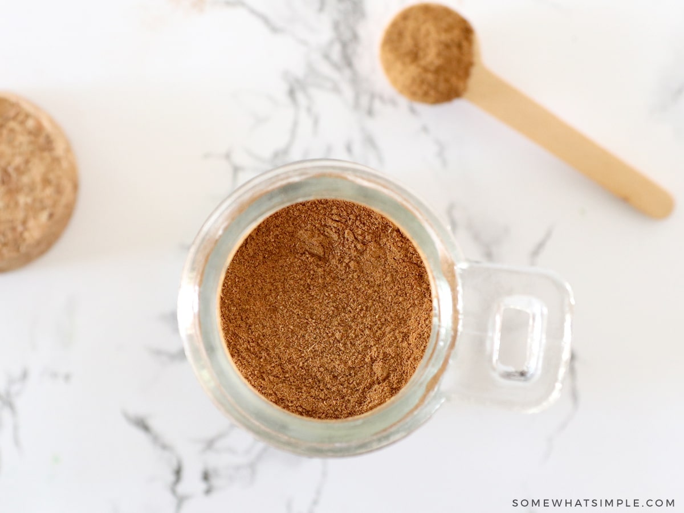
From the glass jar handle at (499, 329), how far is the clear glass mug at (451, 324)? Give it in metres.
0.016 metres

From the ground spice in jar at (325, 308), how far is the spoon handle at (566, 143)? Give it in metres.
0.093 metres

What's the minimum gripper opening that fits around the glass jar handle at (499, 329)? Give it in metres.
0.029 metres

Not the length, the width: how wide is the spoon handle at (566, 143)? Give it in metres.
0.009 metres

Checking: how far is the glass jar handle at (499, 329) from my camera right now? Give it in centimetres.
25.3 centimetres

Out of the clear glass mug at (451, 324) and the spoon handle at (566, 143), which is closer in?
the clear glass mug

